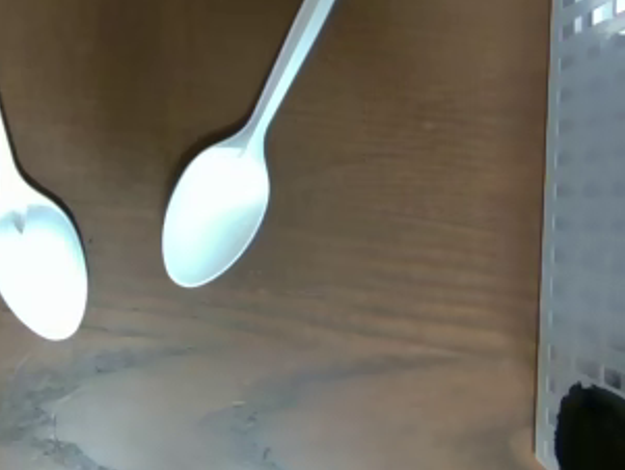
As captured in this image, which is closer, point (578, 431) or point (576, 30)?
point (578, 431)

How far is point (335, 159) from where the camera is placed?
0.955 feet

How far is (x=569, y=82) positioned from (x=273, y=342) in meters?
0.165

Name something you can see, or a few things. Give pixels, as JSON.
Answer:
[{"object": "clear container", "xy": [605, 121]}]

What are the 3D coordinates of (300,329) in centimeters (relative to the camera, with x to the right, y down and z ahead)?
(-0.6, 4.0, 29.2)

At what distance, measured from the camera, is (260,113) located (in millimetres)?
282

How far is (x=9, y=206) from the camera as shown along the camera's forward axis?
26.4cm

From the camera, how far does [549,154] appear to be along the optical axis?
30.7cm

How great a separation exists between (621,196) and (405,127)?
0.089 m

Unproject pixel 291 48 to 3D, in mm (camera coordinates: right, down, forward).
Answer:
(-9, -80, 285)

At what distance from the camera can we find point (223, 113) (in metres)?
0.280

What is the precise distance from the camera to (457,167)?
30.2 cm

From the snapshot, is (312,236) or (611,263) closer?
(611,263)

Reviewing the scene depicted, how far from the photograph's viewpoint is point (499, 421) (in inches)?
12.26

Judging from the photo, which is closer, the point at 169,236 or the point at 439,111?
the point at 169,236

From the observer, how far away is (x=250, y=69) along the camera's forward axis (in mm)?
282

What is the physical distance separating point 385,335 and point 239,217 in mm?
81
